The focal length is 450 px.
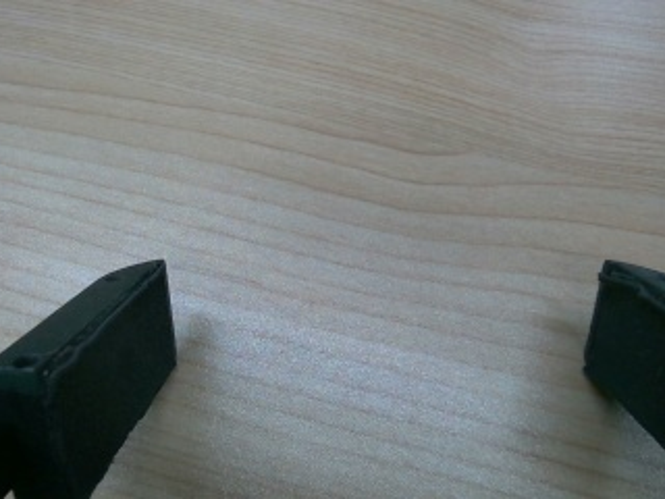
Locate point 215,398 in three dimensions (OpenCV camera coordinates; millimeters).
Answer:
(-24, 31, 95)

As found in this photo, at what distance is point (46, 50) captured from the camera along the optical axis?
144 millimetres

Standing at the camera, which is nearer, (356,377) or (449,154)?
(356,377)

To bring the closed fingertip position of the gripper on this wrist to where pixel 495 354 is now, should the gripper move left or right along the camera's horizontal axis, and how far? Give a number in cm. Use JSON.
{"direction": "right", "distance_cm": 2.5}

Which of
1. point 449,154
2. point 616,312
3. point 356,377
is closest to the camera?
point 616,312

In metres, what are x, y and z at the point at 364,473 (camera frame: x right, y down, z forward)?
(0.006, 0.044, 0.088)

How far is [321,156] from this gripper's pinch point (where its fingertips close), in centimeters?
3.6

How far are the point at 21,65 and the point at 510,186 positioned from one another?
0.494 feet

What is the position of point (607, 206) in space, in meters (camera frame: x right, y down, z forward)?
(0.071, -0.011, 0.114)

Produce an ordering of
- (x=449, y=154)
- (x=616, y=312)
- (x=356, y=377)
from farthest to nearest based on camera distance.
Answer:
1. (x=449, y=154)
2. (x=356, y=377)
3. (x=616, y=312)

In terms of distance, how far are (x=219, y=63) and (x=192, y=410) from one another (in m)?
0.10

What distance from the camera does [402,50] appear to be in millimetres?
141

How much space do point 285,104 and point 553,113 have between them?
78mm

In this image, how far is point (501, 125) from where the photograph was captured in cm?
12.7

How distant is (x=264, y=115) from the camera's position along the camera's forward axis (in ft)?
0.42

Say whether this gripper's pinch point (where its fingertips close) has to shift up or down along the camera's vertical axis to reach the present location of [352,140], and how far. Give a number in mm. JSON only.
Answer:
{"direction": "up", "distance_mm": 37}

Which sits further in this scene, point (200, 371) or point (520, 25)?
point (520, 25)

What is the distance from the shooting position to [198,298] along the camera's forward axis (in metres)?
0.10

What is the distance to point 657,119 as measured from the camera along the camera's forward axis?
0.417 feet

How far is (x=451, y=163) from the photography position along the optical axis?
12.1 centimetres

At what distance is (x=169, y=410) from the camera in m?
0.09

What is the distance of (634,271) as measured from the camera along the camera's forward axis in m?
0.07

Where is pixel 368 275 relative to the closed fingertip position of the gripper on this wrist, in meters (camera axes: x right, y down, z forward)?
(-0.002, 0.000, -0.006)

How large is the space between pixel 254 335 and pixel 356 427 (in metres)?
0.03

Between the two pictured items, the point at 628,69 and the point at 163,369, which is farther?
the point at 628,69

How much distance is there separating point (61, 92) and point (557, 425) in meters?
0.16

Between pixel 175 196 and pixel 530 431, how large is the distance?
99 millimetres
